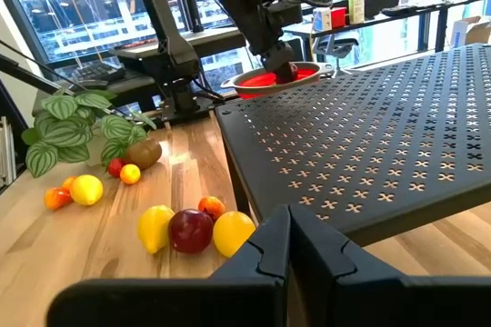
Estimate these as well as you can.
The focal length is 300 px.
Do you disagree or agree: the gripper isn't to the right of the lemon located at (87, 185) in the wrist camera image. disagree
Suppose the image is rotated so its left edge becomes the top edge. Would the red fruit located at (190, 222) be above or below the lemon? below
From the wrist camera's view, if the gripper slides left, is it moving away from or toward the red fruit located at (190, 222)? toward
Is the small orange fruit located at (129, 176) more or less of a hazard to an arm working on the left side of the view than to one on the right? more
